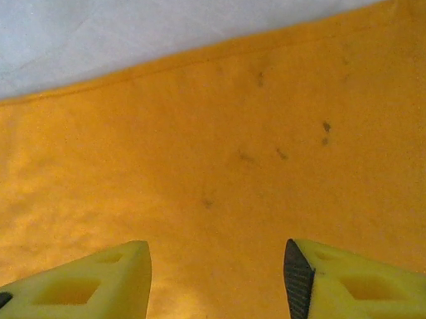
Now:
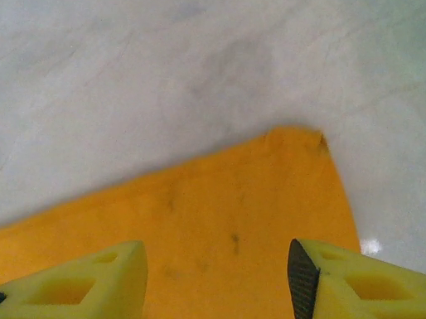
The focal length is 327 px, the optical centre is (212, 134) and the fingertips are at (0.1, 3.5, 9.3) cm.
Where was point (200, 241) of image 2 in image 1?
[285, 126]
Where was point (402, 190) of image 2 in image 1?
out of view
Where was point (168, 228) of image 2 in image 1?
[252, 105]
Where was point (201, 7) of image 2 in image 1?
out of view
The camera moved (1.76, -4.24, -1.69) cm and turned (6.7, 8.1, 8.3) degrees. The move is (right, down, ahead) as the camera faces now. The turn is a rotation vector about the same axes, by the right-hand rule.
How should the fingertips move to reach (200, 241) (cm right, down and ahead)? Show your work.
Same point in image 1: (285, 126)
Lens distortion: small
With the camera's turn undone = (285, 126) rotated by (-6.7, -8.1, -8.3) degrees = (239, 157)
Parallax in y = 157 − 241 = -84 px
Pixels from centre = 157 − 134 = 23 px
Depth = (focal length × move down − pixels from centre × move ahead) / parallax = (327 × (-4.24) − 23 × (-1.69)) / (-84) = (-1386.48 − (-38.87)) / (-84) = -1347.61 / (-84) = 16.0 cm
Right of the camera = (x − centre x) × depth / focal length = (200 − 212) × 16.0 / 327 = -0.6 cm
Down from the camera = (y − centre y) × depth / focal length = (241 − 134) × 16.0 / 327 = 5.2 cm
Offset = (right, down, depth) − fingertips = (-0.6, 5.2, 16.0) − (0.1, 3.5, 9.3) = (-0.7, 1.7, 6.7) cm
Between the fingers? no
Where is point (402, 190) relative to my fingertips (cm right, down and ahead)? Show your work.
Same point in image 1: out of view, so can't triangulate
Depth ≈ 14.6 cm
Right of the camera = (x − centre x) × depth / focal length = (402 − 212) × 14.6 / 327 = 8.5 cm
Down from the camera = (y − centre y) × depth / focal length = (190 − 134) × 14.6 / 327 = 2.5 cm
Offset = (right, down, depth) − fingertips = (8.5, 2.5, 14.6) − (0.1, 3.5, 9.3) = (8.4, -1.0, 5.3) cm
Between the fingers? no
